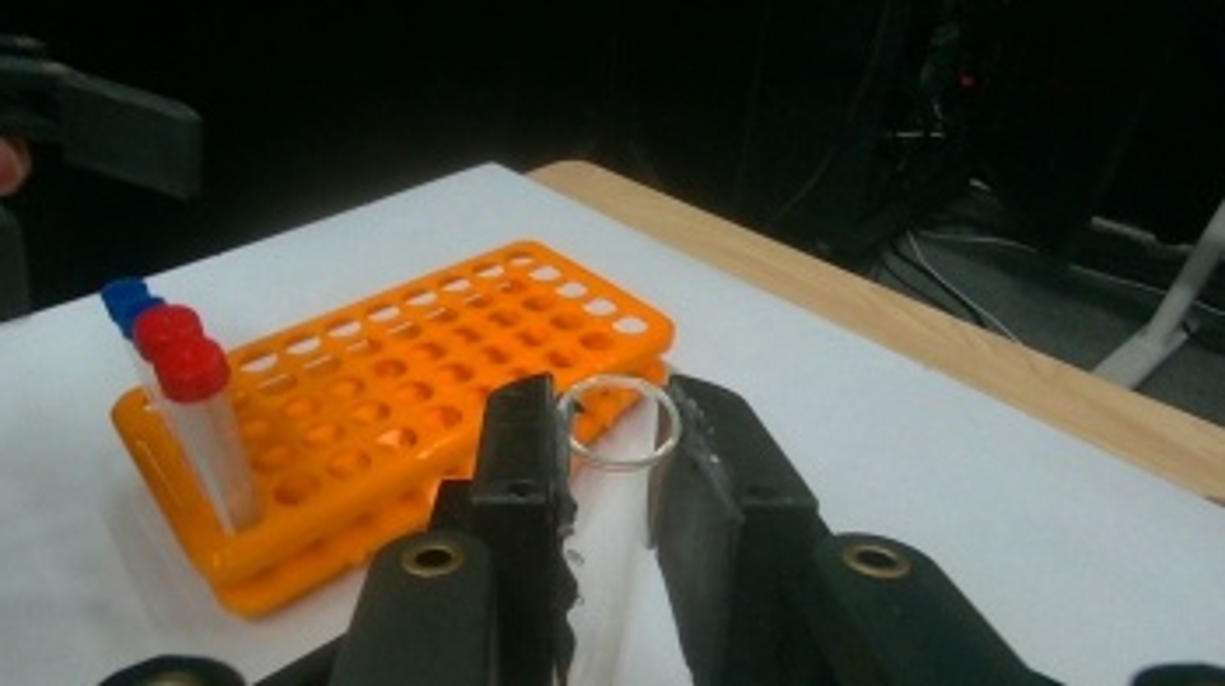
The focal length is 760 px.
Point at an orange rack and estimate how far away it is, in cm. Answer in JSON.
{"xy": [362, 386], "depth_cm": 34.7}
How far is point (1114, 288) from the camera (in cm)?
166.3
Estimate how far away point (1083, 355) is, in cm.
148.1
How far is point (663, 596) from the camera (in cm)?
30.9
